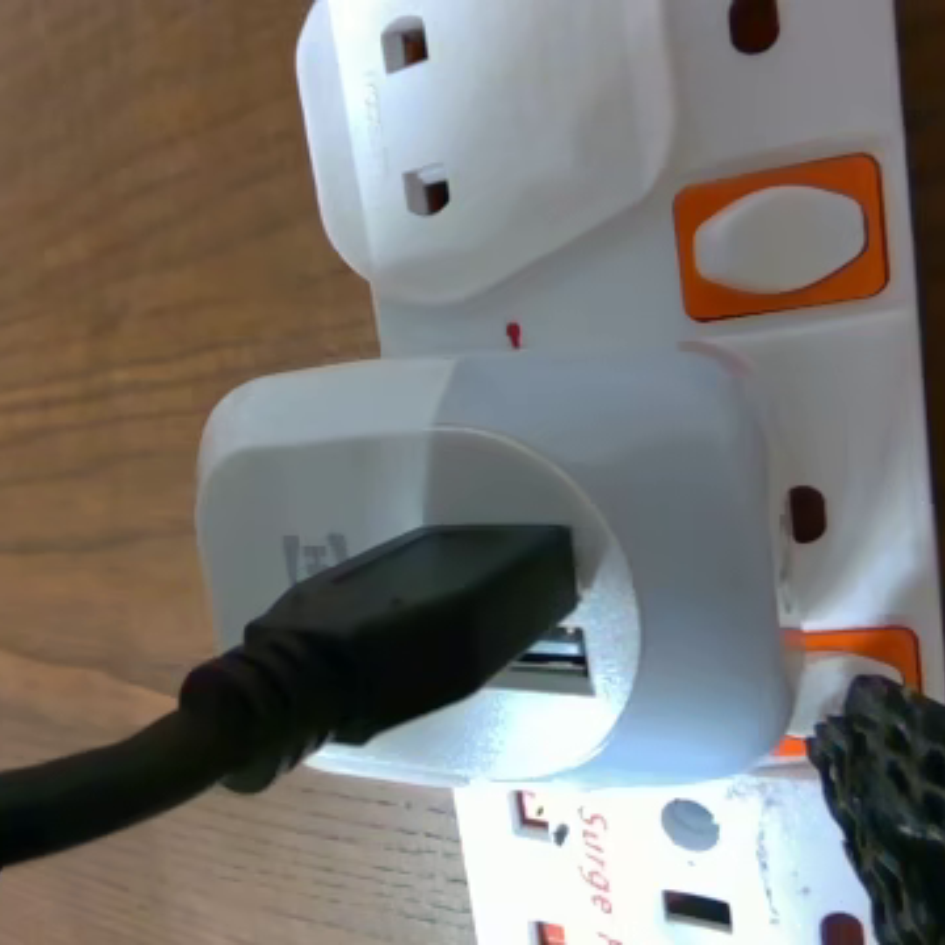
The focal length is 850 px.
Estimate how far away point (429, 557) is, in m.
0.074
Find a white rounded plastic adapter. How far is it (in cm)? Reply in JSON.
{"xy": [489, 103], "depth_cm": 10.6}
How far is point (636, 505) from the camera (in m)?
0.078
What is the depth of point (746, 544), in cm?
7.9
